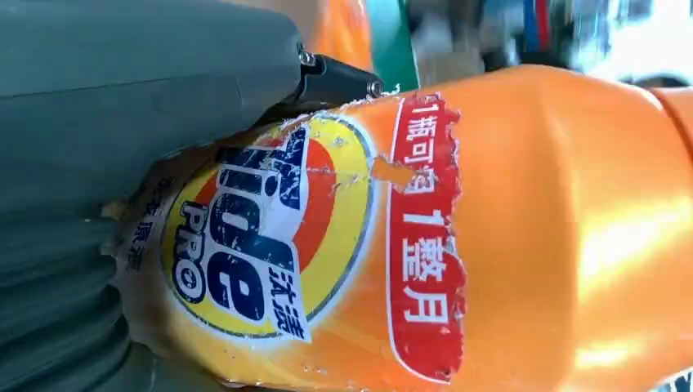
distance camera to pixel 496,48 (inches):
25
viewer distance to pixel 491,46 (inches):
26
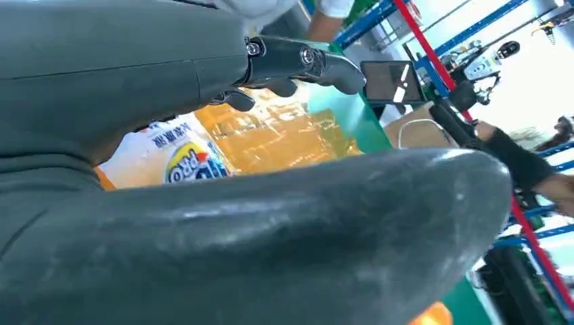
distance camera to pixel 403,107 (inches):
31
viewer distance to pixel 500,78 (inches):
127
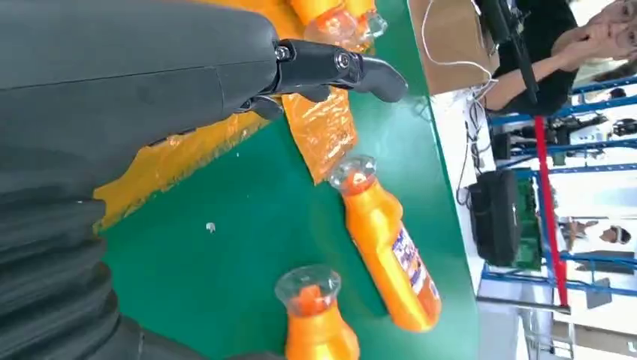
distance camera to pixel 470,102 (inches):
37
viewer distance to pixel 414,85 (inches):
26
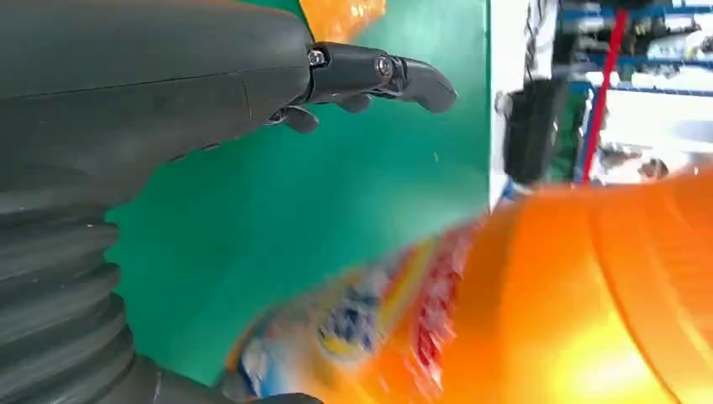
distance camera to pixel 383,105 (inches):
18
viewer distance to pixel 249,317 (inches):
15
